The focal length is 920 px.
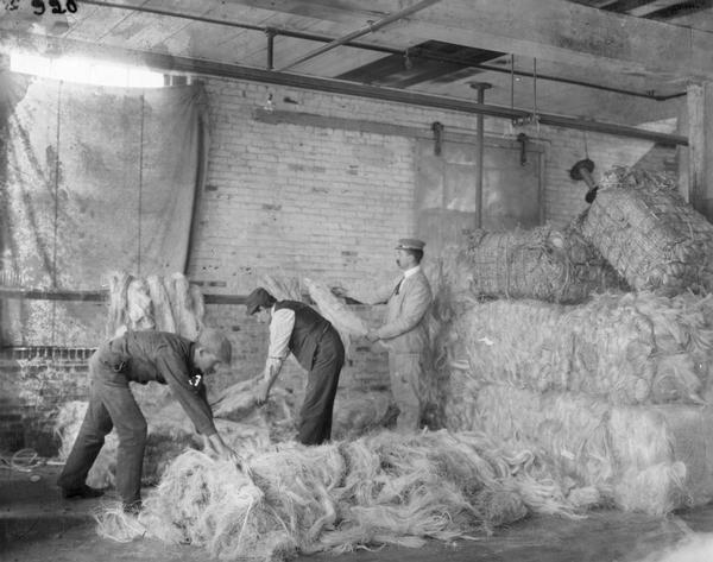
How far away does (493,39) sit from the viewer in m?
7.70

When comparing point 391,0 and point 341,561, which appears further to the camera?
point 391,0

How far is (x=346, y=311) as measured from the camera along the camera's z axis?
9.23 m

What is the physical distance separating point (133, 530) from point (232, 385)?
404cm

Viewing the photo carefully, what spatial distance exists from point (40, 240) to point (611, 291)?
565cm

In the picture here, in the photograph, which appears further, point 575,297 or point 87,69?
point 87,69

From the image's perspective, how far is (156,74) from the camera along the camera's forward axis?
10406 mm

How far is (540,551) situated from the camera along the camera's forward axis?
577 cm

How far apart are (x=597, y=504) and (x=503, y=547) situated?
1.37 meters

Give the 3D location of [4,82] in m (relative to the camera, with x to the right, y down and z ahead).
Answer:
(-3.53, -1.99, 9.17)

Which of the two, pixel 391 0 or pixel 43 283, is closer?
pixel 391 0

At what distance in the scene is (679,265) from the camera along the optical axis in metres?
7.25

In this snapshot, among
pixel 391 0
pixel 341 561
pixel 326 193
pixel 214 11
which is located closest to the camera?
pixel 341 561

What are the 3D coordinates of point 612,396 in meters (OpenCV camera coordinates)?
(1.99, 0.90, 7.11)

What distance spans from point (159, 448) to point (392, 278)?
3293mm

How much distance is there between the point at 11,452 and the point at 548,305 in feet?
17.7

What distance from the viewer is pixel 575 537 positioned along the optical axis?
611cm

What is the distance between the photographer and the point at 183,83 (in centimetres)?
1040

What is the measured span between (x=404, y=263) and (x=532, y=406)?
6.62 ft

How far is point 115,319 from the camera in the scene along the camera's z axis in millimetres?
9164

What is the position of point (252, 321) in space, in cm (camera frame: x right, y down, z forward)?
(-120, 47, 1055)

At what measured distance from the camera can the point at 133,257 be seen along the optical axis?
984 centimetres

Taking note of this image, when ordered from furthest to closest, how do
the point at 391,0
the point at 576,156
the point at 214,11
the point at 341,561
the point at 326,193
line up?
the point at 576,156 → the point at 326,193 → the point at 214,11 → the point at 391,0 → the point at 341,561
